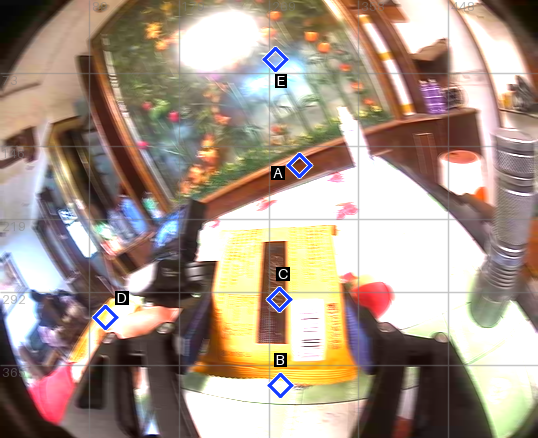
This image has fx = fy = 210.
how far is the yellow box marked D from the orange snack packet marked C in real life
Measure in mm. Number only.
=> 570
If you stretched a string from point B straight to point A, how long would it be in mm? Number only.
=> 1178
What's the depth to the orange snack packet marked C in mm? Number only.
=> 98
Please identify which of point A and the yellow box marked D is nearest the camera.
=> yellow box marked D
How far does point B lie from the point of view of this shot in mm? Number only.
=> 153
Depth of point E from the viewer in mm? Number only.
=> 940
